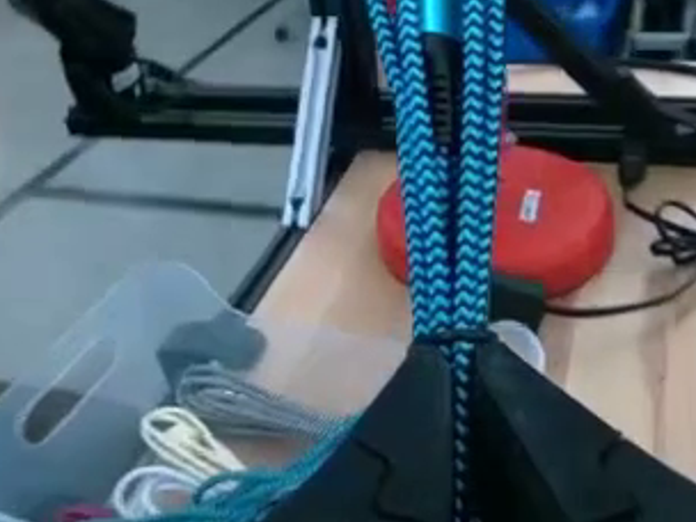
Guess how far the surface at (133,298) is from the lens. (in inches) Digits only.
13.6

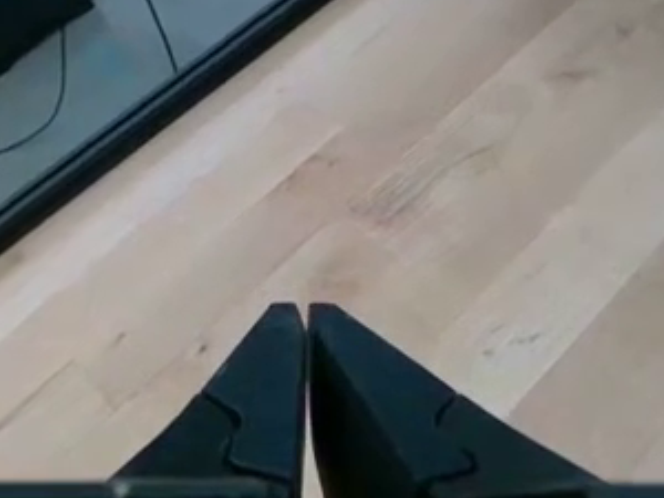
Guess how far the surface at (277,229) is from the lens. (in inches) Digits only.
16.4

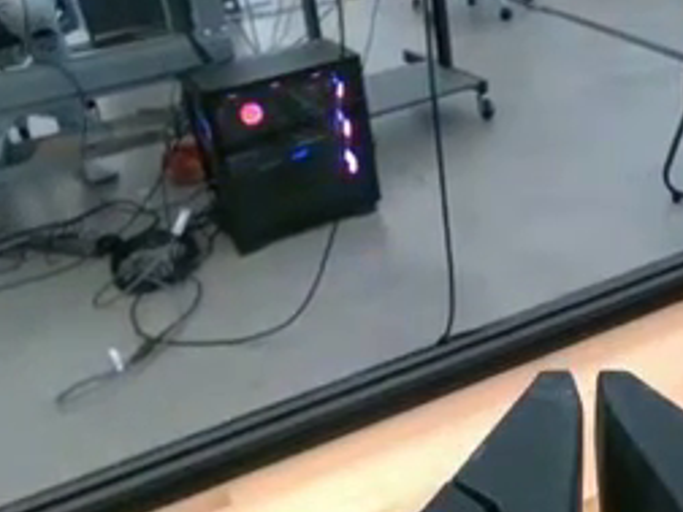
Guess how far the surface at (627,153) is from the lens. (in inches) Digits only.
116.6

